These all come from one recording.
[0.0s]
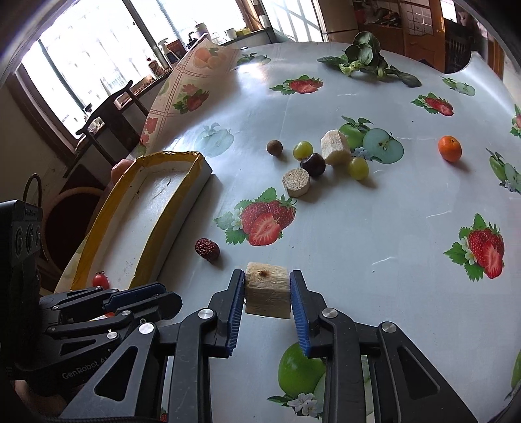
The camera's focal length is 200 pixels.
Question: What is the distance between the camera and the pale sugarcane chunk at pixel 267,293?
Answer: 117 millimetres.

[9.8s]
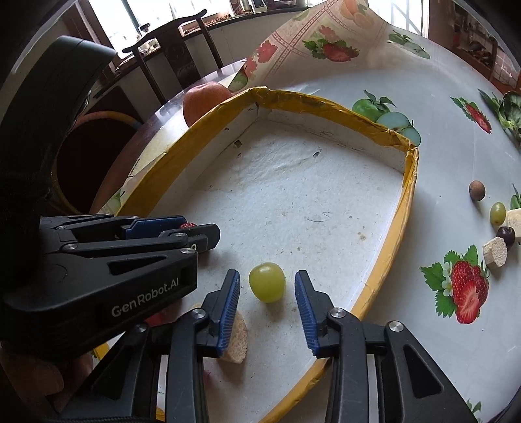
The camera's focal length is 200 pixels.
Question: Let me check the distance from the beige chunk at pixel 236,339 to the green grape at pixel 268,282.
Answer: 41 millimetres.

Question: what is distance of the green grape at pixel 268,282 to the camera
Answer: 119 millimetres.

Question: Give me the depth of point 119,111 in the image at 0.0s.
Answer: 804 millimetres.

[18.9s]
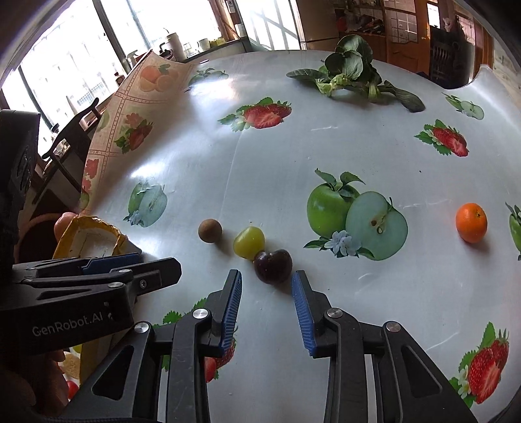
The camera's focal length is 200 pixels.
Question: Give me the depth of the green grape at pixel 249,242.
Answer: 152 millimetres.

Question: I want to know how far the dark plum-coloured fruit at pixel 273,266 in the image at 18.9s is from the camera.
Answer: 136 millimetres.

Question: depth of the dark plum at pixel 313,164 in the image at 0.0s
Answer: 208 millimetres.

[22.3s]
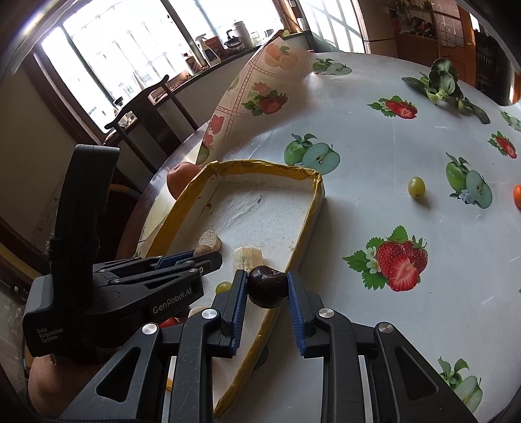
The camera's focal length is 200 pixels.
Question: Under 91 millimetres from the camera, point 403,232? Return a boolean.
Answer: False

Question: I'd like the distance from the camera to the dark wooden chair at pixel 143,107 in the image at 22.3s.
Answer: 816 millimetres.

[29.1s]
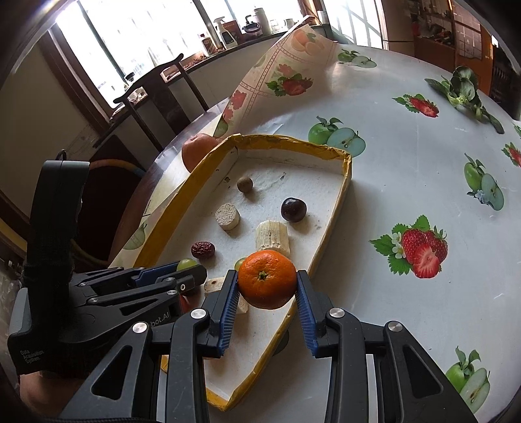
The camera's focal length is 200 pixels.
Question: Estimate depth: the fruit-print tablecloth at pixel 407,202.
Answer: 193 millimetres.

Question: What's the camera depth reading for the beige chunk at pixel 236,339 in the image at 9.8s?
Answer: 106 millimetres.

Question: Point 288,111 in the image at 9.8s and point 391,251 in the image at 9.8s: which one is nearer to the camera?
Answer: Point 391,251 in the image at 9.8s.

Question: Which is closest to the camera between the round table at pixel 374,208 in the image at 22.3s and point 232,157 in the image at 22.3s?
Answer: The round table at pixel 374,208 in the image at 22.3s.

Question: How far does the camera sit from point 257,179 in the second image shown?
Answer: 183 millimetres.

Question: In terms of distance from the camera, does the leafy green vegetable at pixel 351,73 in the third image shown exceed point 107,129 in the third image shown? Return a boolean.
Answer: False

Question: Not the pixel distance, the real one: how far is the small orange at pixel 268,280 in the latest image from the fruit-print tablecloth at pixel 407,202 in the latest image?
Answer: 197 millimetres.

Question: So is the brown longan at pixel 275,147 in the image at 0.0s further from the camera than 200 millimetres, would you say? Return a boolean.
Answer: True

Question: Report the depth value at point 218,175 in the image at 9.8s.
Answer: 193 millimetres.

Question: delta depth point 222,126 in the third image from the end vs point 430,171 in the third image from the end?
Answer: 83 millimetres.

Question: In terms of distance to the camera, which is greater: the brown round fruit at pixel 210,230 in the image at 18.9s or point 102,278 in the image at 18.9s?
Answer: The brown round fruit at pixel 210,230 in the image at 18.9s.

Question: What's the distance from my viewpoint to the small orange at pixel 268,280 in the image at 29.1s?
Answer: 101 millimetres.

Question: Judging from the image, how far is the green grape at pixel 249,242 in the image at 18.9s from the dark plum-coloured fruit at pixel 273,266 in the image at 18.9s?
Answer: 28 millimetres.

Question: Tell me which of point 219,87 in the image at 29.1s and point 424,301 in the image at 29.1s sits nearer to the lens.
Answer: Point 424,301 in the image at 29.1s.

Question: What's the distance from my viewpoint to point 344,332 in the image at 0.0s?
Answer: 66 millimetres.

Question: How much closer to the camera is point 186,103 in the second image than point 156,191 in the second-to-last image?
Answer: 303 millimetres.

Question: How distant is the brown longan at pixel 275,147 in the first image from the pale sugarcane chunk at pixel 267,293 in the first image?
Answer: 191 millimetres.

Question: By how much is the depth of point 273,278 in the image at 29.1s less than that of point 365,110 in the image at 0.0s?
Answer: 137 millimetres.

